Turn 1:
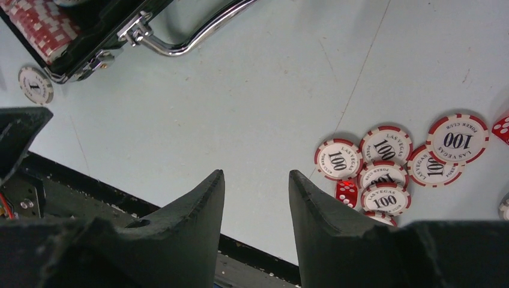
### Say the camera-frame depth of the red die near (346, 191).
21.9 centimeters

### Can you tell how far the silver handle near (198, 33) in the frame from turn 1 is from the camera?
20.0 centimeters

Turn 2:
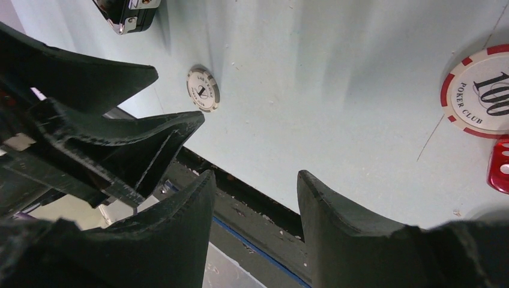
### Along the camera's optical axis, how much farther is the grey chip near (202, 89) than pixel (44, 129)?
12.7 centimeters

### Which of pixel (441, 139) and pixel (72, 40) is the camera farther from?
pixel (72, 40)

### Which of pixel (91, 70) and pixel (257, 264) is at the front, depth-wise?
pixel (91, 70)

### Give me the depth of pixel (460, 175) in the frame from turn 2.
13.2 centimeters

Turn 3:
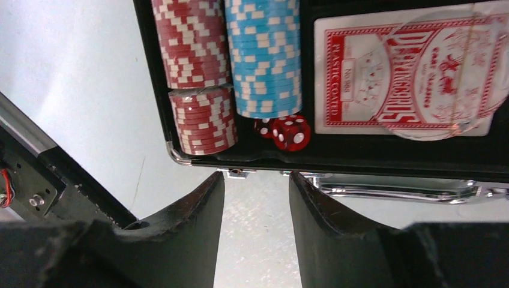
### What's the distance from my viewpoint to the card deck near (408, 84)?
13.3 centimeters

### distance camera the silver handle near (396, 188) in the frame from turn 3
18.1 centimeters

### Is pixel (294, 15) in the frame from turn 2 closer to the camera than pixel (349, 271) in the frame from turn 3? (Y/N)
N

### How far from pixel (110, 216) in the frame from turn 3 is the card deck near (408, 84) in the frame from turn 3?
30.1 centimeters

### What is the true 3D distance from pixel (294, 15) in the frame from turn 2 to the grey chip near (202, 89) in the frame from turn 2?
10.8 centimeters

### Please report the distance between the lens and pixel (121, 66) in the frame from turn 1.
23.8 centimeters

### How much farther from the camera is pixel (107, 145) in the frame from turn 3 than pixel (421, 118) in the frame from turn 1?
5.2 centimeters

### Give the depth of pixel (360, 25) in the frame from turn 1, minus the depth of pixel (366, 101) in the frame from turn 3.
3.4 centimeters

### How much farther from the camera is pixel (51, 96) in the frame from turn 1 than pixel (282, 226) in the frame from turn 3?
4.4 centimeters

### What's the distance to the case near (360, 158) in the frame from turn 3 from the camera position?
14.4 centimeters

